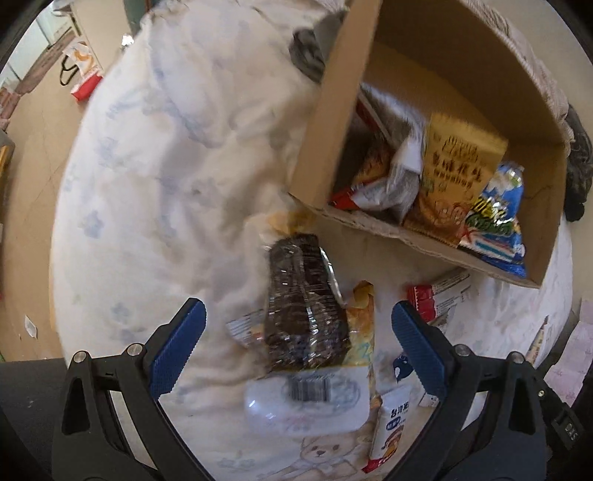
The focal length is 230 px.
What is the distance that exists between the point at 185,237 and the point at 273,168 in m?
0.082

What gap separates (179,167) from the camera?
5.87 inches

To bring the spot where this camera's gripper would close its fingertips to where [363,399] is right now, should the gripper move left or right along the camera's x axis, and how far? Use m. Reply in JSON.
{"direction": "right", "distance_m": 0.038}

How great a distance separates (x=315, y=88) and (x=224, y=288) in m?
0.199

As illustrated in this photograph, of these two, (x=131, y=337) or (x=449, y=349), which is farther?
(x=131, y=337)

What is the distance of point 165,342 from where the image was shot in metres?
0.068

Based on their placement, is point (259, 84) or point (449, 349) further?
point (259, 84)

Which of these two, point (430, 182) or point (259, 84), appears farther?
point (259, 84)

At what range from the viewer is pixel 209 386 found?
13.4 centimetres

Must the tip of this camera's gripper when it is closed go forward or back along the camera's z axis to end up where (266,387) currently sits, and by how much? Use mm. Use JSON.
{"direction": "back", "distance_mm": 24}

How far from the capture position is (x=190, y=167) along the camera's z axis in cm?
15.4

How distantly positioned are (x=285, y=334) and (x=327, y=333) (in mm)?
24

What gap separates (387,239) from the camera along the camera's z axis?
7.22 inches

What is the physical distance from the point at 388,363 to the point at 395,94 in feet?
0.804

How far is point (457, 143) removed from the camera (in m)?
0.118

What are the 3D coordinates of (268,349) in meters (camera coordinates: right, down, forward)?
(-0.017, 0.064, 0.119)

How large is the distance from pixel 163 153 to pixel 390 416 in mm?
291

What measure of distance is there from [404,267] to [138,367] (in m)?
0.199

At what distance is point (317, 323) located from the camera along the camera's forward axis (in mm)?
124

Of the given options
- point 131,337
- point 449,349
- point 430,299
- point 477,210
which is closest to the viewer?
point 449,349

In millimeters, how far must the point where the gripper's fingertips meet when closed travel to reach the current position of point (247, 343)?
55

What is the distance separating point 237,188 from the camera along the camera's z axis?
0.159 meters

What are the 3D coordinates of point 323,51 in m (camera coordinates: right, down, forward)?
(0.024, -0.175, 0.161)

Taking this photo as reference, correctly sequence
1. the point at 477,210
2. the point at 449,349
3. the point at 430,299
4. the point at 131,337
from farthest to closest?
the point at 430,299
the point at 477,210
the point at 131,337
the point at 449,349

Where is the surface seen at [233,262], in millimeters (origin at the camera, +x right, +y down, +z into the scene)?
(-44, 18, 153)

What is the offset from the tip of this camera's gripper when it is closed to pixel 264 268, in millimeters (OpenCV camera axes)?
(-23, -13, 27)

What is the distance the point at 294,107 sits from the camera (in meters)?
0.180
